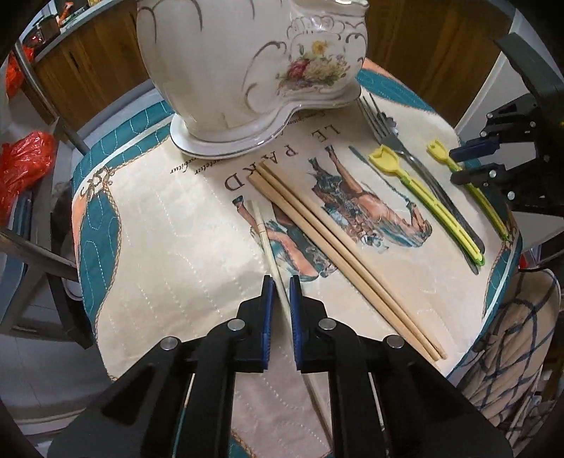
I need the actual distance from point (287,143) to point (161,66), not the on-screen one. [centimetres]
11.5 centimetres
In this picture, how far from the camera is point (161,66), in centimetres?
7.5 centimetres
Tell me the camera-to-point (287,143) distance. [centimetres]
16.8 centimetres
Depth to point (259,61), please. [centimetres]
8.6 centimetres
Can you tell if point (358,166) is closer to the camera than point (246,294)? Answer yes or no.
No
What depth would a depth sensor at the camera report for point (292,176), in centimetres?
15.4 centimetres
